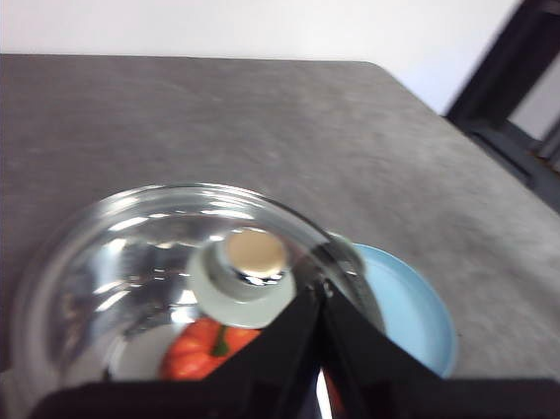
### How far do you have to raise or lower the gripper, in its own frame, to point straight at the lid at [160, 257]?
Down 9.9 cm.

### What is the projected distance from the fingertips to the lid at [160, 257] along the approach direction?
21.5 cm.

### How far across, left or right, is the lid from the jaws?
Left 13.1 cm.

